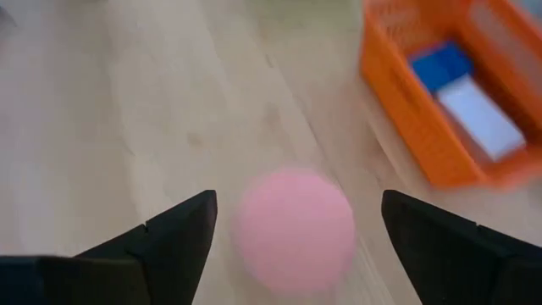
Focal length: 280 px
* **the orange slatted plastic tray at 409,24 lateral position vs fingertips (millimeters):** right 103
* **fingertip plane to the orange slatted plastic tray at 409,24 (millimeters):** 157
